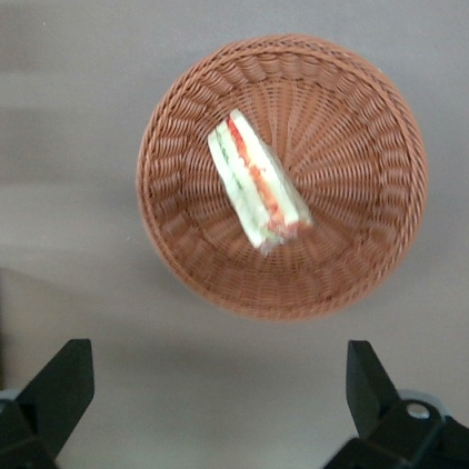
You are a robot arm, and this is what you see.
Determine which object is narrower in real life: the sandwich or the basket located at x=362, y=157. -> sandwich
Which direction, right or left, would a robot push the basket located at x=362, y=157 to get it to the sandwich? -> left
